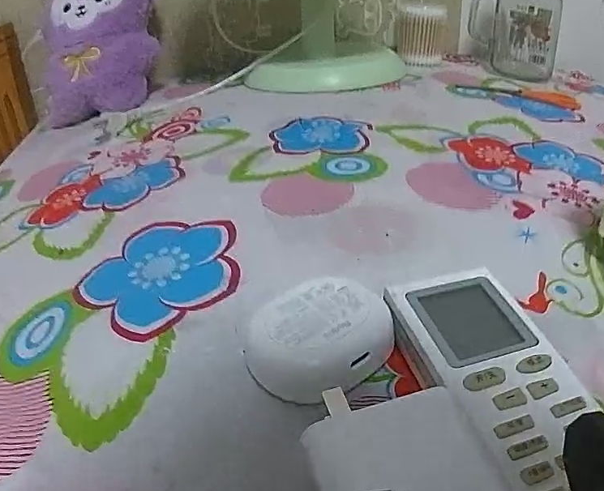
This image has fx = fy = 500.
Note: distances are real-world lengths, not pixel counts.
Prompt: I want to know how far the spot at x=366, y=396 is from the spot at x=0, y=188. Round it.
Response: 15 inches

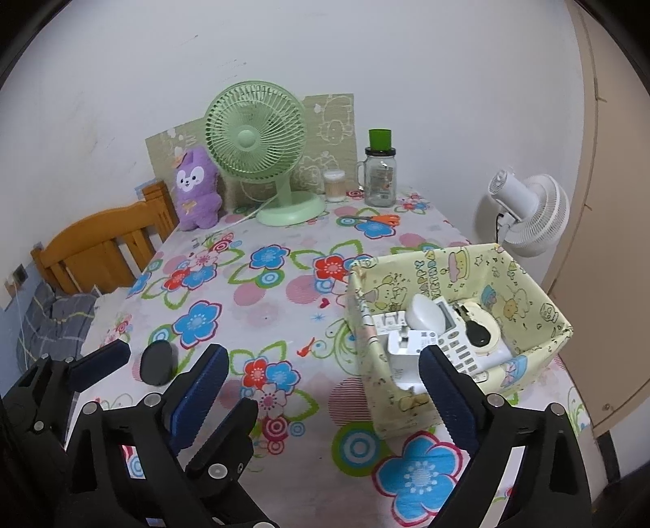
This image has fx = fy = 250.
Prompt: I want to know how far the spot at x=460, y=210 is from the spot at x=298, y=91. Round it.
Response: 25 inches

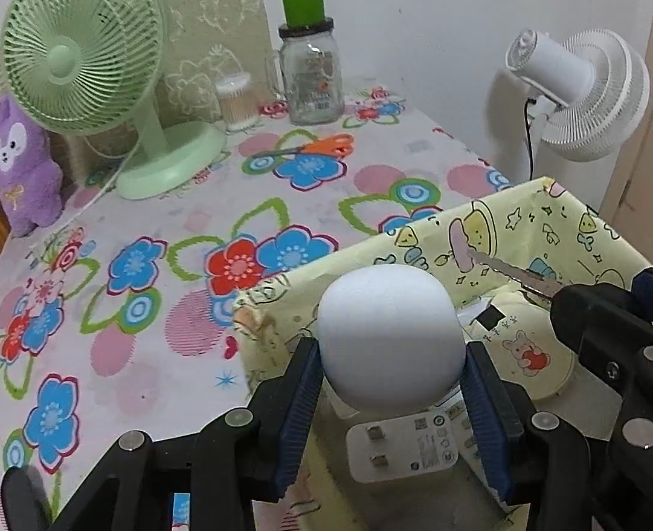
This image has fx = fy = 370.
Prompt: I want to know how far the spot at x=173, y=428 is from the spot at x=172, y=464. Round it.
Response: 7 inches

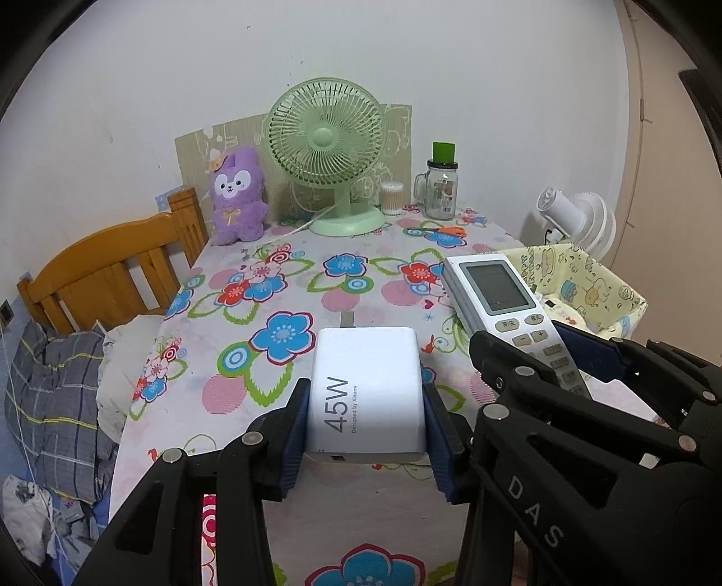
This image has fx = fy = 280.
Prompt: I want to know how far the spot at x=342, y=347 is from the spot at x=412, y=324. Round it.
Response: 9 inches

